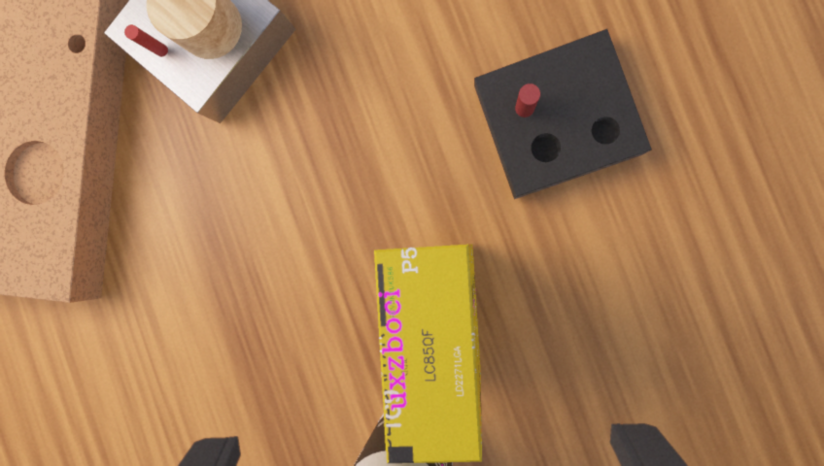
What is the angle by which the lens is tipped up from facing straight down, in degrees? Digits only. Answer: 6
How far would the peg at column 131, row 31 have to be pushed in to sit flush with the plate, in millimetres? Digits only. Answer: 30
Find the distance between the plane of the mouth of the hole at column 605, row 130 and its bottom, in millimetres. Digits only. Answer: 11
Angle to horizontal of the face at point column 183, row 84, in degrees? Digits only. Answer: 0
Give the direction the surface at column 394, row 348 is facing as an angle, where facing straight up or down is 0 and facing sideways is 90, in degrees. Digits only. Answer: 0
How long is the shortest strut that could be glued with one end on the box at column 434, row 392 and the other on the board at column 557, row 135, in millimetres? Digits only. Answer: 34
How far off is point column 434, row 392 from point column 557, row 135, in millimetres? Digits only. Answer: 171
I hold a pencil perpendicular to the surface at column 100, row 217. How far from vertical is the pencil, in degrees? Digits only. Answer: 90
